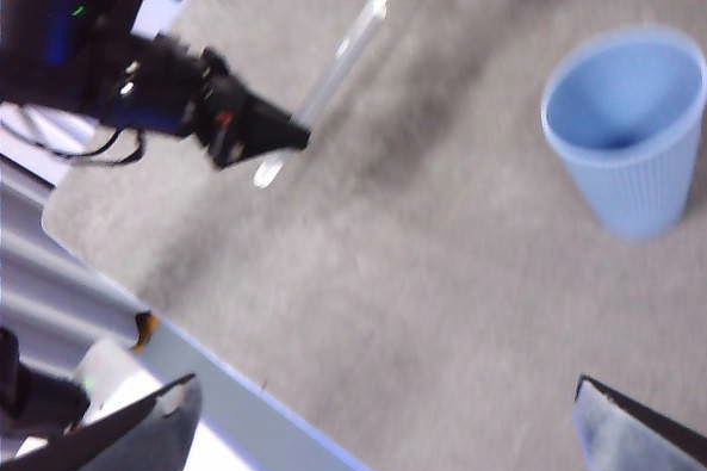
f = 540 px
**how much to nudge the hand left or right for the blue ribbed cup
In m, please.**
right by 0.145

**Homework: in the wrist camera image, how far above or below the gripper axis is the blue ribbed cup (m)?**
up by 0.060

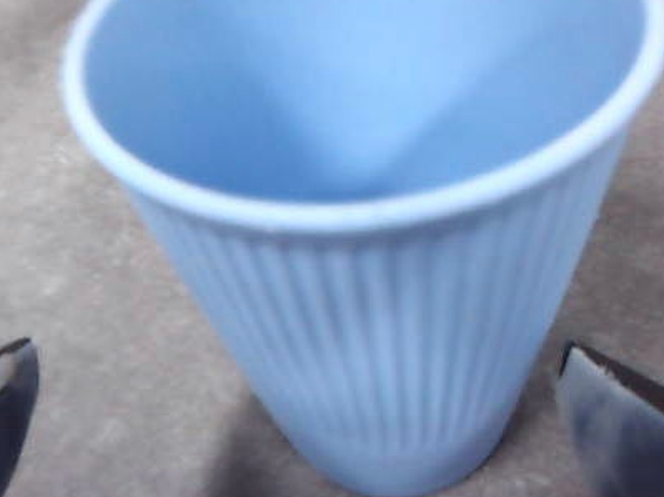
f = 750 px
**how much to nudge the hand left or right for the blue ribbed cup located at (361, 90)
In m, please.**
right by 0.012

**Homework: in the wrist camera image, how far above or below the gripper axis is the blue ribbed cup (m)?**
up by 0.040

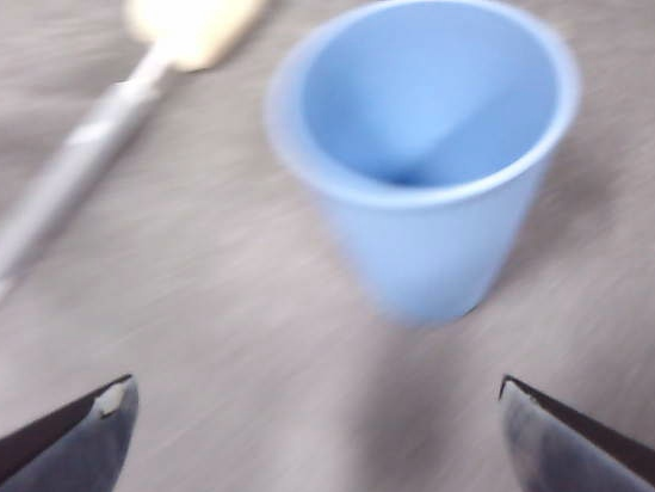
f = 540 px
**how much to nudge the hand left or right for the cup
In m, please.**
right by 0.035

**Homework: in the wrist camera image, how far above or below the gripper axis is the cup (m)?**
up by 0.060

